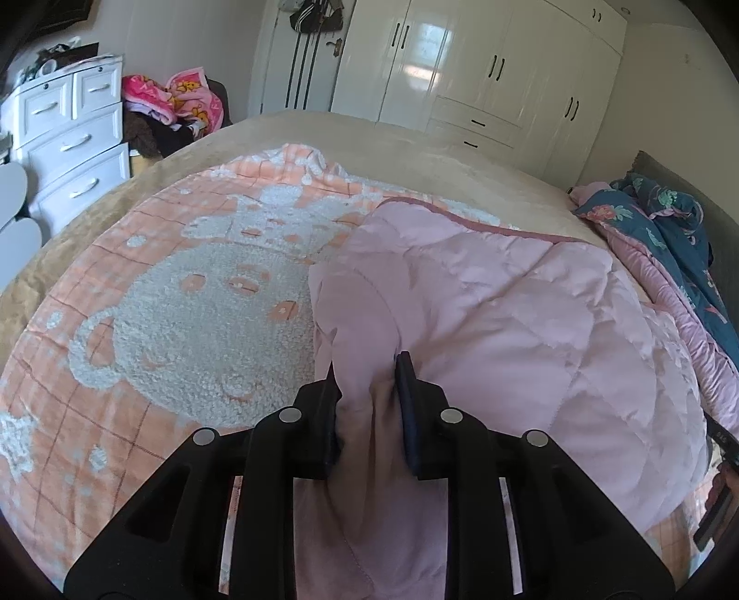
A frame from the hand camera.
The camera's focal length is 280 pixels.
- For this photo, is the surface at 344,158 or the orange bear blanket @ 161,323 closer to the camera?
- It looks like the orange bear blanket @ 161,323 is nearer.
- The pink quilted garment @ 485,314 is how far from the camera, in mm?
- The camera is 154 millimetres from the pink quilted garment @ 485,314.
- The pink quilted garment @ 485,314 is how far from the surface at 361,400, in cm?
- About 9.3 centimetres, straight-line.
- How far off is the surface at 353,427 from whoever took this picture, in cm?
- It's about 9.0 centimetres away.
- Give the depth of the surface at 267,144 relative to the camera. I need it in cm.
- Roughly 57.3 centimetres.
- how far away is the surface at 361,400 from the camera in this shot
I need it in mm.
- I'd estimate 98 millimetres.
